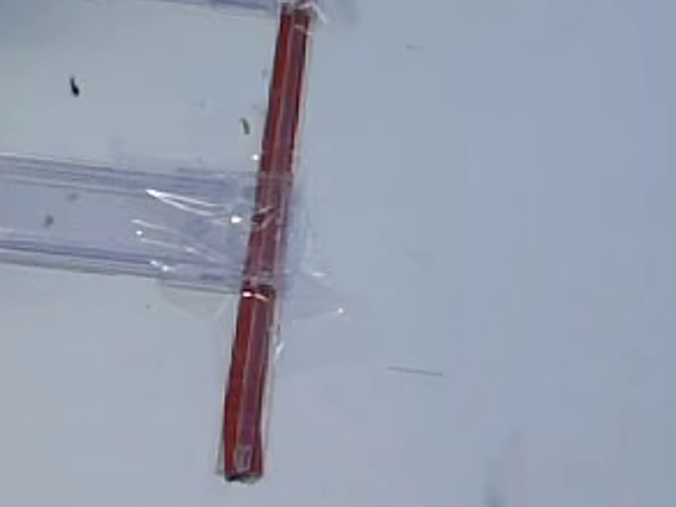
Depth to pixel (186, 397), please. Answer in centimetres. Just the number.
30.8
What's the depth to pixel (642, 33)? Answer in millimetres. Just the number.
403
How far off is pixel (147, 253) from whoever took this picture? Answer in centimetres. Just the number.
33.2
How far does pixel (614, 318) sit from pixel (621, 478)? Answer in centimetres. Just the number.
5.0
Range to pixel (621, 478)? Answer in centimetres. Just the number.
30.8
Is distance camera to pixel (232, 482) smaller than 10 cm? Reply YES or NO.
NO
